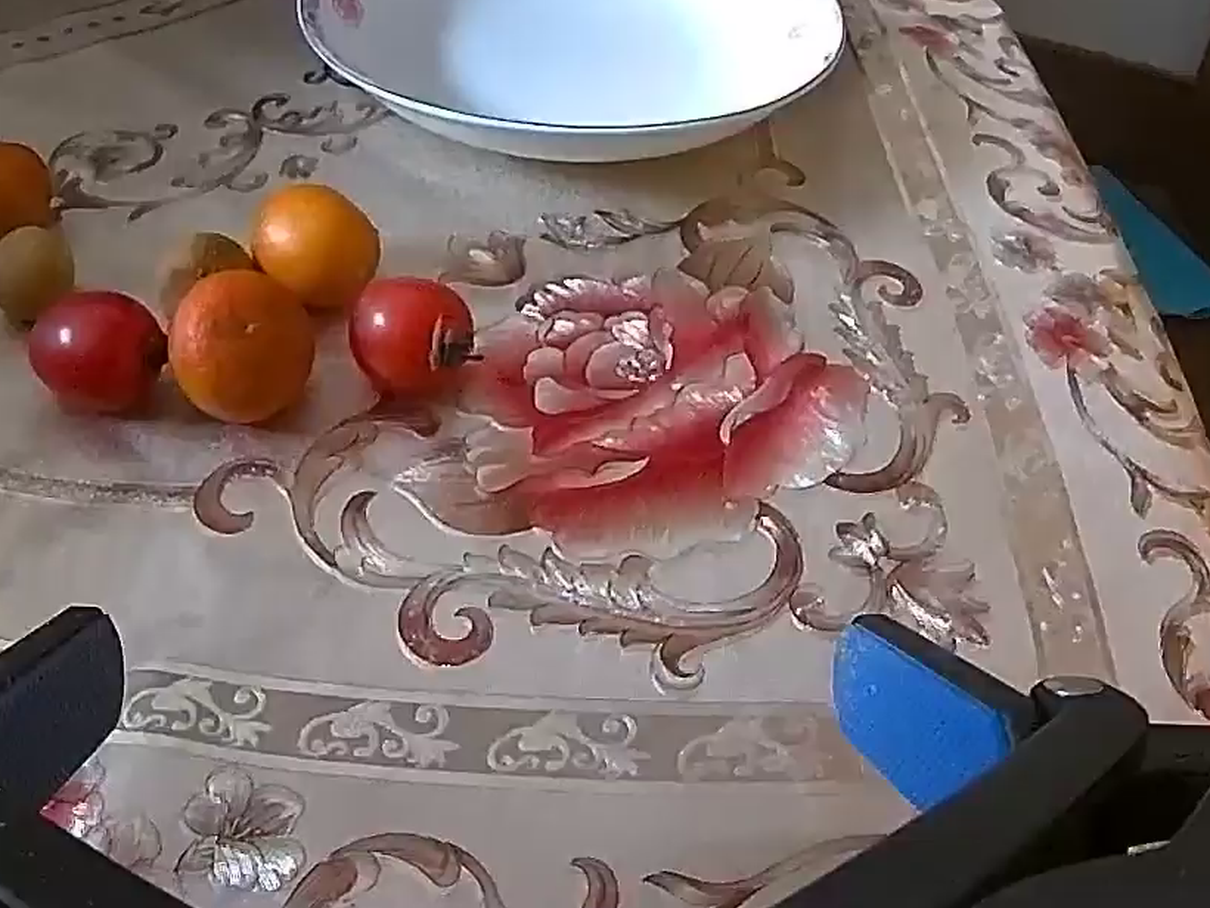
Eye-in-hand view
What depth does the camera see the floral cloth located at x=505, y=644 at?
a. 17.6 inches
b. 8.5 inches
b. 8.5 inches
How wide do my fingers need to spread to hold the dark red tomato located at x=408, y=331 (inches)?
1.1 inches
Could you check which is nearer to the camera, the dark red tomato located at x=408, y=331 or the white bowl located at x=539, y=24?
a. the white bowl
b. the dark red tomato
b. the dark red tomato
